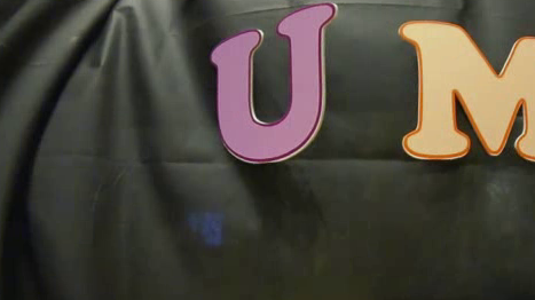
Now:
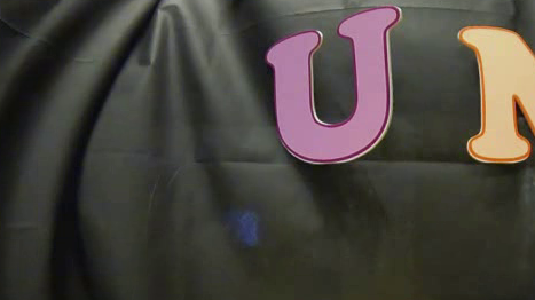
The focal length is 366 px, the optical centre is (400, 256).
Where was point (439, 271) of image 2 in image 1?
[376, 271]
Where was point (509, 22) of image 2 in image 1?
[456, 16]
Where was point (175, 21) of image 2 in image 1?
[129, 22]
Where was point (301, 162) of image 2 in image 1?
[240, 161]
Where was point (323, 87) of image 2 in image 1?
[263, 86]
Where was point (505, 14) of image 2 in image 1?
[453, 8]
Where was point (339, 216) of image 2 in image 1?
[277, 216]
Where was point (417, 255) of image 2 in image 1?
[353, 255]
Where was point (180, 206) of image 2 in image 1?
[124, 207]
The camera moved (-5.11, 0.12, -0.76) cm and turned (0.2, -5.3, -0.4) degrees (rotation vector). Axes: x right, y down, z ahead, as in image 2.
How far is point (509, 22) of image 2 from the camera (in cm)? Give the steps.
Match in image 1: (456, 16)
Lens distortion: too large to triangulate
Depth by eye ≈ 56.8 cm
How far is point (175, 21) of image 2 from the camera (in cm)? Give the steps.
Match in image 1: (129, 22)
Lens distortion: too large to triangulate
Depth by eye ≈ 51.2 cm
